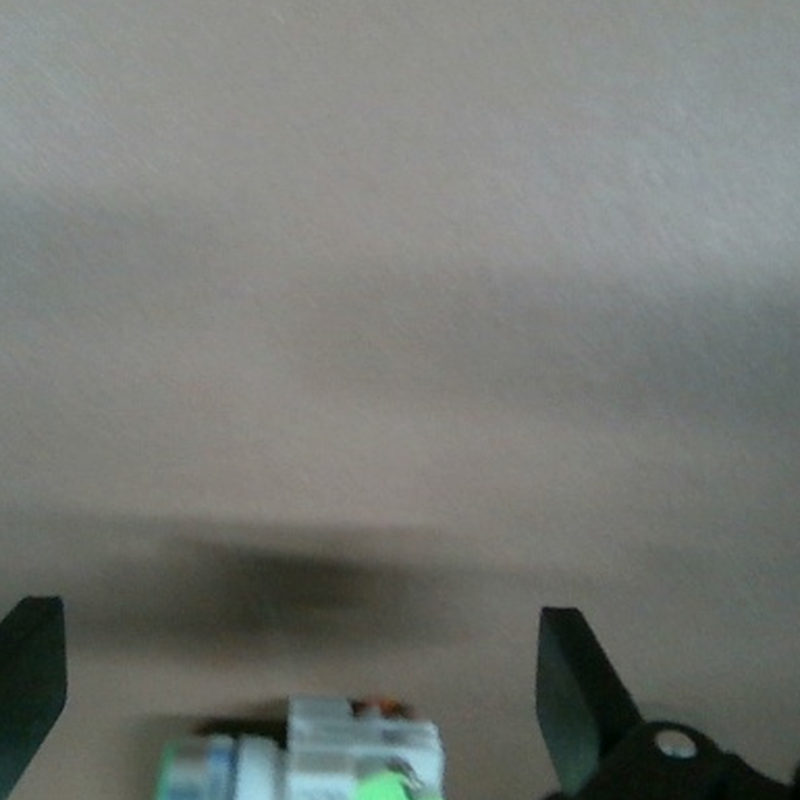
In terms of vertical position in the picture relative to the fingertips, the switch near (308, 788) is further down.
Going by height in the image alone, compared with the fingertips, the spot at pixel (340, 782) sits lower.
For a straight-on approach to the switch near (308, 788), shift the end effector 0.1 centimetres right and 3.1 centimetres down.
